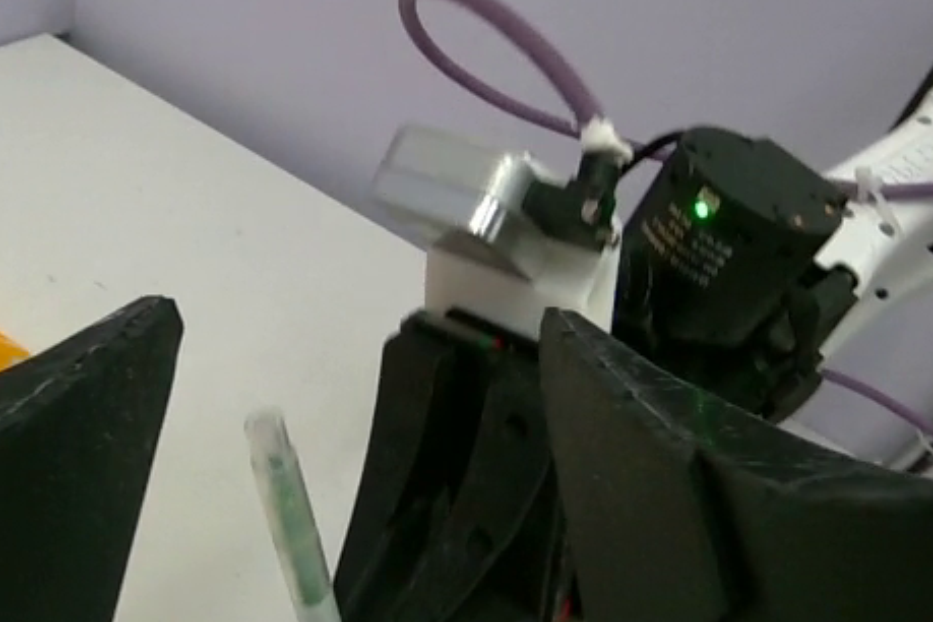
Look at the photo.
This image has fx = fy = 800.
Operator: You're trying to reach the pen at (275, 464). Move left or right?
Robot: left
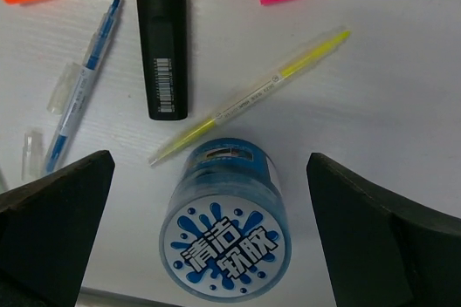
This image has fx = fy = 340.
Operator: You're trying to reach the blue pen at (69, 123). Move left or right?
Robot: left
